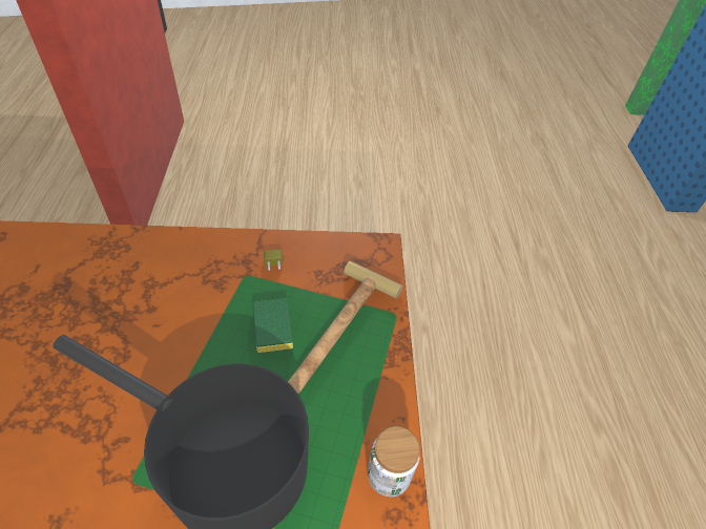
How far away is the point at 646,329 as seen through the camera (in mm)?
1744

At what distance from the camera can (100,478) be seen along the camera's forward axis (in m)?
0.71

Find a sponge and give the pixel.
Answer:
[272,325]

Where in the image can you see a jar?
(393, 461)

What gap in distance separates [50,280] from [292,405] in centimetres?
52.9

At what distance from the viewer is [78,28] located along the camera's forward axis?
137.2 centimetres

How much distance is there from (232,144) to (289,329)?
1.62 meters

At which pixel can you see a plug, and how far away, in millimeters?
(273, 258), 966 millimeters

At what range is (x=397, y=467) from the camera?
639 mm

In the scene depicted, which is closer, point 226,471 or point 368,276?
point 226,471

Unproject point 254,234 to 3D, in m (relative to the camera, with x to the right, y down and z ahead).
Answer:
(-0.197, -0.060, 1.031)

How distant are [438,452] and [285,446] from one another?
79.9 centimetres

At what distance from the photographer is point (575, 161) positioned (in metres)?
2.35

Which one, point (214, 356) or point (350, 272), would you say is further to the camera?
point (350, 272)

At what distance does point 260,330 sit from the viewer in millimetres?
854

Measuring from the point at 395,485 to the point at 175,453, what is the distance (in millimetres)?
314

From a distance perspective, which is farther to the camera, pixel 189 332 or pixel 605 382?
pixel 605 382

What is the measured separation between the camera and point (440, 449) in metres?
1.43

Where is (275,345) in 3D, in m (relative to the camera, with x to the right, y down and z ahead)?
(-0.127, 0.134, 0.844)

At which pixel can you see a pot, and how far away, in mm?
(219, 442), 748 mm

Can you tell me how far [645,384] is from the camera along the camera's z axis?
1601mm
